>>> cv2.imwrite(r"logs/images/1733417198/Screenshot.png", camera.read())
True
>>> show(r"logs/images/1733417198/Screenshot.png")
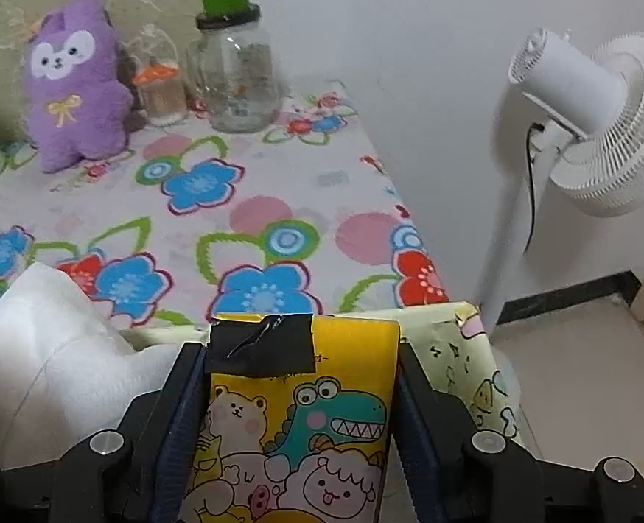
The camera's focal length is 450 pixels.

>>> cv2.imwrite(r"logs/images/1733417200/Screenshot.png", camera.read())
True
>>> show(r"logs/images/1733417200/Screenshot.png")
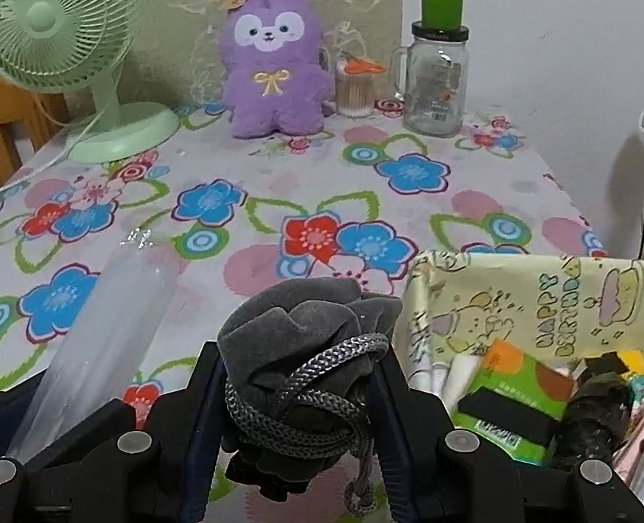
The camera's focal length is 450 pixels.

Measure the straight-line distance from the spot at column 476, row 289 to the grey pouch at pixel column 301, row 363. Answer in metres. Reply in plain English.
The spot at column 476, row 289 and the grey pouch at pixel column 301, row 363 sit about 0.16 metres from each other.
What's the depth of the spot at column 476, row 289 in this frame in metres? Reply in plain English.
The image puts the spot at column 476, row 289 at a depth of 0.23 metres.
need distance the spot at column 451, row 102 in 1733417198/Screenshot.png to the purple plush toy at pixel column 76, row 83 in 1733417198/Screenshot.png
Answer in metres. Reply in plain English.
The real-world distance between the spot at column 451, row 102 in 1733417198/Screenshot.png and the purple plush toy at pixel column 76, row 83 in 1733417198/Screenshot.png is approximately 0.55 metres.
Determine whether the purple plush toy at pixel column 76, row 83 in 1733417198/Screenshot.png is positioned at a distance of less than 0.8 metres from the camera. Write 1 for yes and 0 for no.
1
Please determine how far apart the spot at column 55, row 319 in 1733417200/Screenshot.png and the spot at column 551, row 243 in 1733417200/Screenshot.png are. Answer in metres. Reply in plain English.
Going straight from the spot at column 55, row 319 in 1733417200/Screenshot.png to the spot at column 551, row 243 in 1733417200/Screenshot.png covers 0.44 metres.
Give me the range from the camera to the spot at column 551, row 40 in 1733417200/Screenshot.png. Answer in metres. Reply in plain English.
In camera coordinates, the spot at column 551, row 40 in 1733417200/Screenshot.png has a depth of 0.60 metres.
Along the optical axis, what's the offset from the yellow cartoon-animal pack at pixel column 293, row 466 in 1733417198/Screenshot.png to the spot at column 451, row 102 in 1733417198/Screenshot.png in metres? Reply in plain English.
The range offset of the spot at column 451, row 102 in 1733417198/Screenshot.png beyond the yellow cartoon-animal pack at pixel column 293, row 466 in 1733417198/Screenshot.png is 0.59 metres.
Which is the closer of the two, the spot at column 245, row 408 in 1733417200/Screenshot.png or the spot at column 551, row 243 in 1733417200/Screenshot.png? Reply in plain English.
The nearer to the camera, of the spot at column 245, row 408 in 1733417200/Screenshot.png and the spot at column 551, row 243 in 1733417200/Screenshot.png, is the spot at column 245, row 408 in 1733417200/Screenshot.png.
